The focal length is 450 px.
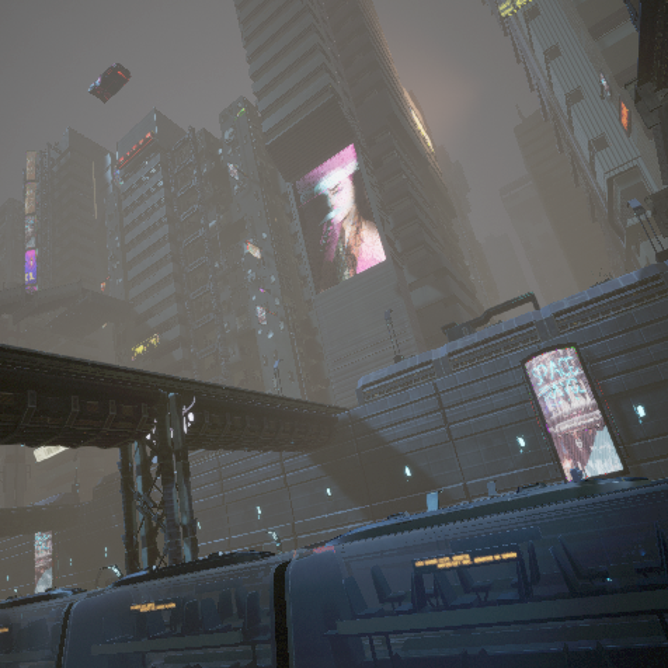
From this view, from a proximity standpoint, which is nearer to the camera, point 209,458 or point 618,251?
point 209,458

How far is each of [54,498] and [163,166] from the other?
151 feet

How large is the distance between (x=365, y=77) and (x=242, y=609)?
57.2 metres

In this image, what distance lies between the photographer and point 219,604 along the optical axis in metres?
11.7

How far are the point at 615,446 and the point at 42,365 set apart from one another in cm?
2371

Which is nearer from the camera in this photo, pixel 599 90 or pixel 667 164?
pixel 667 164

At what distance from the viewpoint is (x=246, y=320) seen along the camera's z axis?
53.5 meters

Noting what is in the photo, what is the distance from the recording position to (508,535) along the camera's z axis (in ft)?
29.7

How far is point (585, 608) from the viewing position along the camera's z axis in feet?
21.0

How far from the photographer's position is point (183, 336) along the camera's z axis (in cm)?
5487

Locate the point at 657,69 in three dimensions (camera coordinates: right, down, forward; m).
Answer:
(13.83, -11.22, 20.35)

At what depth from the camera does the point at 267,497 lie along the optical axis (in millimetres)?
30940

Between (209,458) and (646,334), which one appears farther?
(209,458)

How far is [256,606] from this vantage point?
10.0 meters

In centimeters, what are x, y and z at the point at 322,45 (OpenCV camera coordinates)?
(-134, -3100, 5147)

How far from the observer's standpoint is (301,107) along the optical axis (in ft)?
164

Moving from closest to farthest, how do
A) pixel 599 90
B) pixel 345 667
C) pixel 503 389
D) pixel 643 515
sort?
pixel 345 667 < pixel 643 515 < pixel 503 389 < pixel 599 90

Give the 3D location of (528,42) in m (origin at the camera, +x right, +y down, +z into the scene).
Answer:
(22.84, -34.01, 56.13)

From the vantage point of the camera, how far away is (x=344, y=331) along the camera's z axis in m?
43.9

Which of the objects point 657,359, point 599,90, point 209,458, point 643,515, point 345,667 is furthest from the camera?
point 599,90

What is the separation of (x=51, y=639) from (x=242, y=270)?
151 feet

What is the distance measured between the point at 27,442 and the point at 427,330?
111ft

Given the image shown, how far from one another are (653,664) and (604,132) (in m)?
48.1
